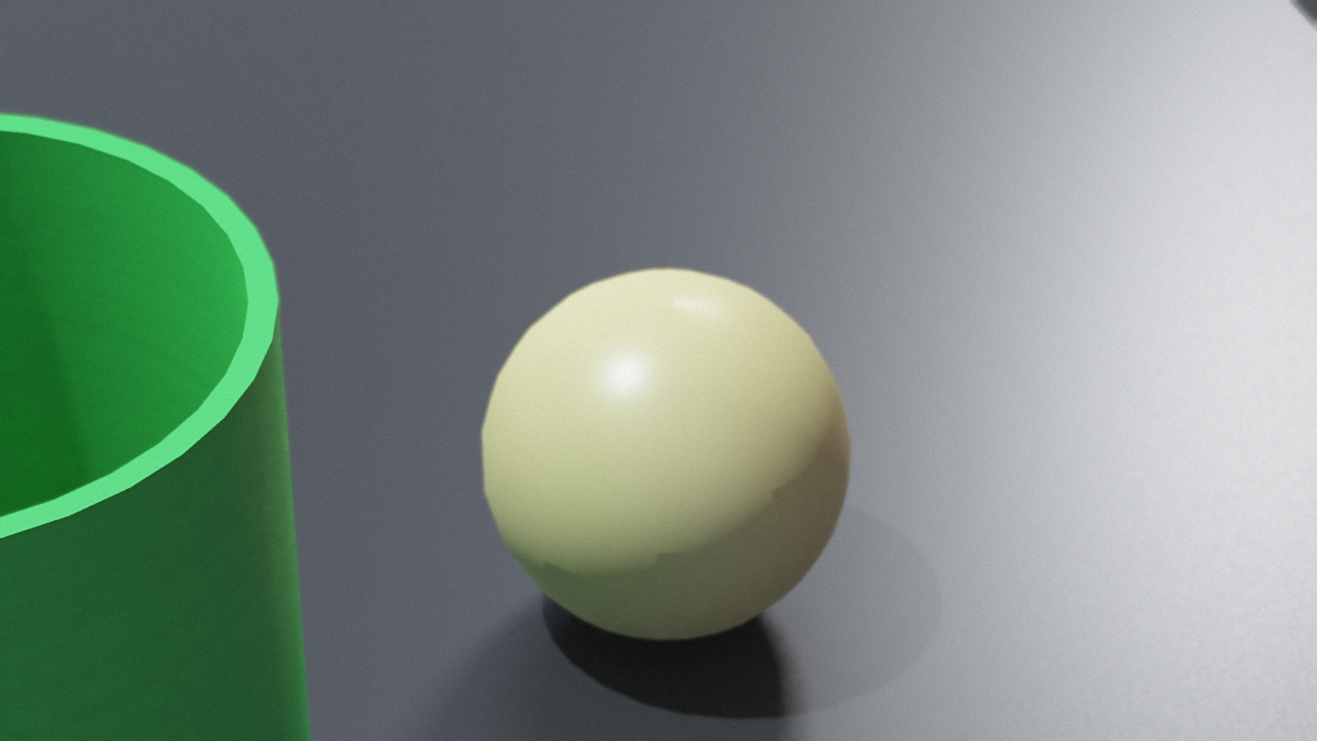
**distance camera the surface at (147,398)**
Roughly 18 inches.

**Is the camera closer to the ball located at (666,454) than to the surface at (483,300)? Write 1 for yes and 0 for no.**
1

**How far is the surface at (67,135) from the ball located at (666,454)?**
Roughly 3 inches.

